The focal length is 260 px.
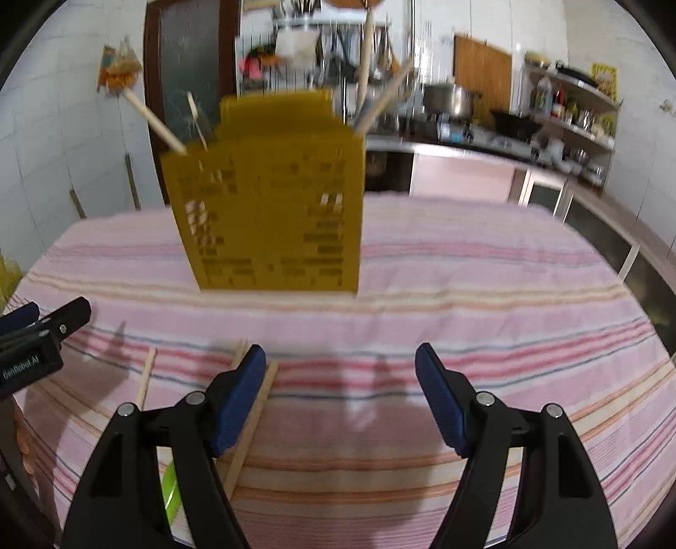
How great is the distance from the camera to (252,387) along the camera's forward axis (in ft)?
0.31

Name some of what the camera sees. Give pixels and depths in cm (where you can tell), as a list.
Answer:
- wooden sticks [253,414]
- yellow caddy [270,202]: 17.5 cm

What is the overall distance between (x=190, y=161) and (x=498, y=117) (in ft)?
4.81

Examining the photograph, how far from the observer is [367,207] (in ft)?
1.12

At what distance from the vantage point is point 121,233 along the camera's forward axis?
1.031 ft

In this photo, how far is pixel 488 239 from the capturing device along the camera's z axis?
0.29 m

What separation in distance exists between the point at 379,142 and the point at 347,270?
2.632ft

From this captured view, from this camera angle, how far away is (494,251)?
27.1cm

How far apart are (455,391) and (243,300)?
0.19 m

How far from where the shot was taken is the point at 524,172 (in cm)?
91.6

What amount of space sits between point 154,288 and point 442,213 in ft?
1.21

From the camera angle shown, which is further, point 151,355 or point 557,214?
point 557,214

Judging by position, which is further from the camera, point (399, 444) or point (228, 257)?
point (228, 257)

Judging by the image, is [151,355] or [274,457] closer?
[274,457]

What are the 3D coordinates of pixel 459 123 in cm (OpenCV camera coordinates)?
(54.1, -69.0, 92.9)

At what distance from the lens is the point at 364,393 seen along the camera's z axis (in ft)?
0.50

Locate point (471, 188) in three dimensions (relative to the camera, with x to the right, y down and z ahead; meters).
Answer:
(0.591, -0.396, 1.008)

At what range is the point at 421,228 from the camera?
305 millimetres
